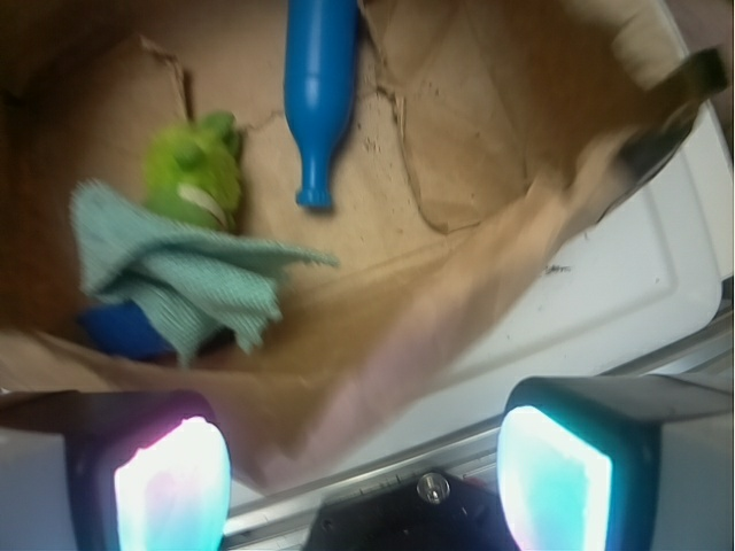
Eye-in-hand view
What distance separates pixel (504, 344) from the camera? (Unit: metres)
It's about 0.201 m away.
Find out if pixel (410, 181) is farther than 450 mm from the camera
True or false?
False.
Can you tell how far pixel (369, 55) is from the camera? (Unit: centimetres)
I'd say 20.9 cm.
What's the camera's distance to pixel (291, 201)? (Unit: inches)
Close to 8.3 in.
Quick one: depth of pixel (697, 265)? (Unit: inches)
The camera is 7.8 in from pixel (697, 265).
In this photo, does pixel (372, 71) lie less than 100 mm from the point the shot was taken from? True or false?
False.
